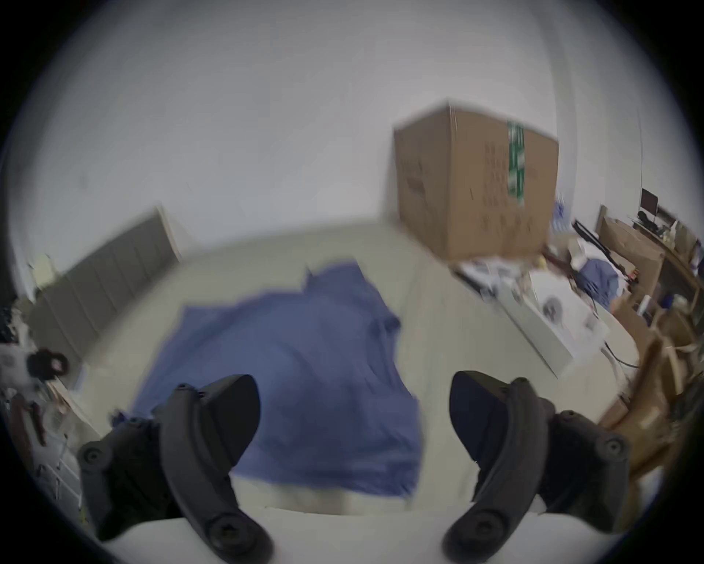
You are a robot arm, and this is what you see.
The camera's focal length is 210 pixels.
In this image, the depth of the spot at (528, 227) is roughly 59.4 cm.
The camera is separated from the spot at (264, 155) by 92.9 cm.
Along the camera's viewing axis, the spot at (407, 442) is 23.9 cm out.
The segment joining the spot at (343, 464) and the spot at (411, 305) has a length of 38.0 cm.
From the camera's viewpoint, the farther of the spot at (343, 464) and the spot at (304, 400) is the spot at (304, 400).
From where the picture was taken, the spot at (313, 377) is about 35.3 cm away.
Judging by eye, the spot at (411, 305) is 50.1 cm from the camera.
From the spot at (313, 377) to the spot at (407, 442) it is 19.9 cm.
